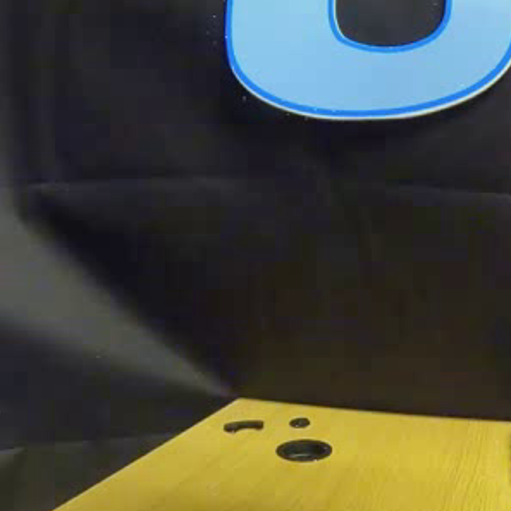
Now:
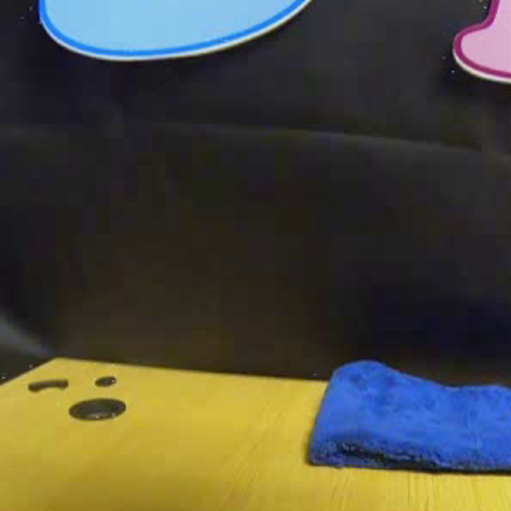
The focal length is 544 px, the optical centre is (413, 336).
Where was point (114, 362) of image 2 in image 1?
[300, 403]
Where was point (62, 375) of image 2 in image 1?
[255, 416]
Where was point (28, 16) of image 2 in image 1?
[216, 67]
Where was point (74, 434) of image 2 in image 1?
[289, 474]
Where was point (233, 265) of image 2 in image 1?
[436, 315]
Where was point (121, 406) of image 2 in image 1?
[326, 447]
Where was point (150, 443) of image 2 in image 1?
[367, 481]
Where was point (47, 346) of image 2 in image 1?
[227, 387]
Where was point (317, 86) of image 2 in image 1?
out of view
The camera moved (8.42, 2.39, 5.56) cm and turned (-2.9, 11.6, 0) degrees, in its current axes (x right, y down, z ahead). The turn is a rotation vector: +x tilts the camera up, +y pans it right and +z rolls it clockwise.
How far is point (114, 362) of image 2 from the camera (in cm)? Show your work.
Match in image 1: (300, 403)
Lens distortion: too large to triangulate
Estimated depth ≈ 56.2 cm
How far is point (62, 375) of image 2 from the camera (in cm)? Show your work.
Match in image 1: (255, 416)
Lens distortion: too large to triangulate
Estimated depth ≈ 53.7 cm
